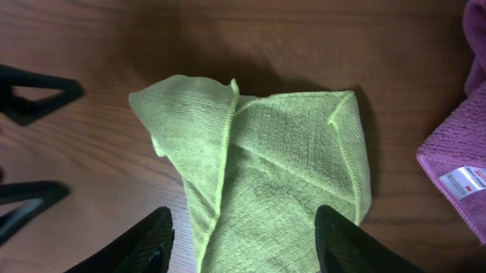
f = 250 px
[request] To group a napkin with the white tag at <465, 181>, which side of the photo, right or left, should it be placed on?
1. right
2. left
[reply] 1
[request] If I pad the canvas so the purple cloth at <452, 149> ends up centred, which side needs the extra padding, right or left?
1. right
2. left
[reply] 1
